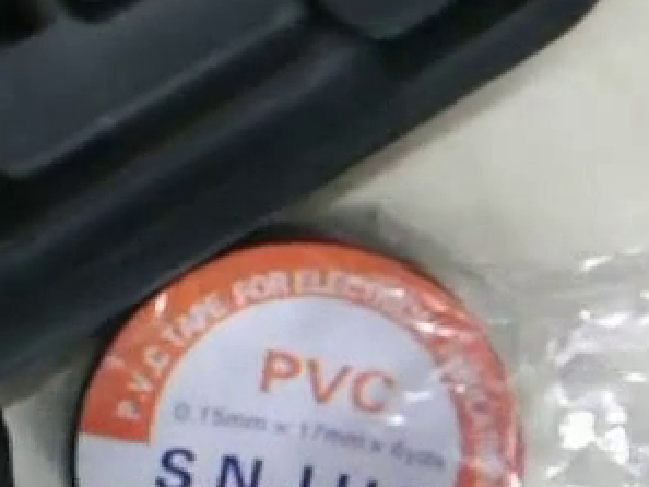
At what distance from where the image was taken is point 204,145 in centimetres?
11.3

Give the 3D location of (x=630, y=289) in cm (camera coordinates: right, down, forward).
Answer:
(4.0, 0.6, 14.2)

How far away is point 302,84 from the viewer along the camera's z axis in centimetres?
11.6

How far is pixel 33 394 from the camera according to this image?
135mm

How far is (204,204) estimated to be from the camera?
4.27 inches

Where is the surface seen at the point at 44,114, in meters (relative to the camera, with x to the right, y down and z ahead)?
(-0.032, -0.015, 0.122)

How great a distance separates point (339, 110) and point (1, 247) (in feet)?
0.120

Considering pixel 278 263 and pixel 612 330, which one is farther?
pixel 612 330

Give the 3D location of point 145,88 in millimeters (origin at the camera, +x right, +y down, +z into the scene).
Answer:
(-20, -18, 123)

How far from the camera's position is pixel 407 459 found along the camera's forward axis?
12.3 centimetres

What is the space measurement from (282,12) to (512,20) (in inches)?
1.13

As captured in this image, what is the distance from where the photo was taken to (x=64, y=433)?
0.136m

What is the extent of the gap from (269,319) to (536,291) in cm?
4.0

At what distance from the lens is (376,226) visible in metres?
0.137

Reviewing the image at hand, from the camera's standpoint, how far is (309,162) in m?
0.108

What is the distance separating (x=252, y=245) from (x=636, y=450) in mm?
63

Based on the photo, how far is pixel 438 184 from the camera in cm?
13.7

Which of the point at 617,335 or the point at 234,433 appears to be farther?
the point at 617,335

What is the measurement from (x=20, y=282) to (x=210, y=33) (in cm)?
3.7

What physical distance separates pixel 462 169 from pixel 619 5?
0.029m

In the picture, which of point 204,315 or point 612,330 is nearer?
point 204,315
